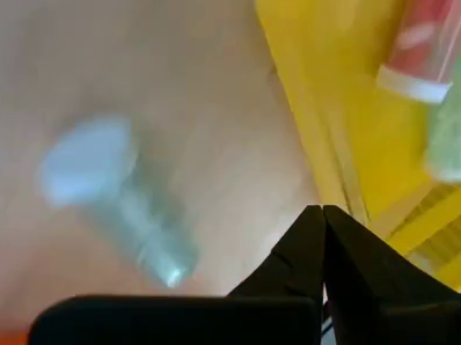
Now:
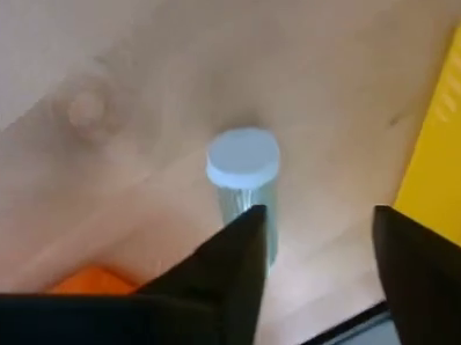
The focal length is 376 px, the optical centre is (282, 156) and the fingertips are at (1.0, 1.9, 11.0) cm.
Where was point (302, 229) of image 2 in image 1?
[221, 220]
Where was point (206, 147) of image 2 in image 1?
[46, 160]
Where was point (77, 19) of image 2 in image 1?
out of view
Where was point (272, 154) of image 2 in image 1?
[122, 147]
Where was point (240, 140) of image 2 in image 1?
[77, 142]
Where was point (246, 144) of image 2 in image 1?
[85, 145]
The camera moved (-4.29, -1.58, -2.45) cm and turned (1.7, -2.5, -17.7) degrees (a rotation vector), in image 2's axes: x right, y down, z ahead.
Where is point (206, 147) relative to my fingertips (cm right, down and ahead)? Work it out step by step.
Same point in image 1: (46, 160)
Lens distortion: small
Without the rotation = (46, 160) rotated by (-1.7, 2.5, 17.7) degrees = (76, 103)
Disparity in x = 76 - 206 = -130 px
Pixels from centre = 76 - 282 = -206 px
Depth = (focal length * move right - pixels from centre * move ahead) / disparity = (376 * (-4.29) - (-206) * (-2.45)) / (-130) = (-1613.04 - 504.7) / (-130) = -2117.74 / (-130) = 16.3 cm
Right of the camera = (x - centre x) * depth / focal length = (206 - 282) * 16.3 / 376 = -3.3 cm
Down from the camera = (y - centre y) * depth / focal length = (147 - 156) * 16.3 / 376 = -0.4 cm
From the fingertips = (right, down, depth) - fingertips = (-3.3, -0.4, 16.3) - (1.0, 1.9, 11.0) = (-4.3, -2.3, 5.3) cm
Is that point where the fingertips would close? no
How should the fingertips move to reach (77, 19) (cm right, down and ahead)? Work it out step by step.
Same point in image 1: out of view, so can't triangulate
Estimated depth ≈ 11.8 cm
Right of the camera = (x - centre x) * depth / focal length = (77 - 282) * 11.8 / 376 = -6.4 cm
Down from the camera = (y - centre y) * depth / focal length = (19 - 156) * 11.8 / 376 = -4.3 cm
From the fingertips = (right, down, depth) - fingertips = (-6.4, -4.3, 11.8) - (1.0, 1.9, 11.0) = (-7.4, -6.2, 0.8) cm
Is that point where the fingertips would close? no
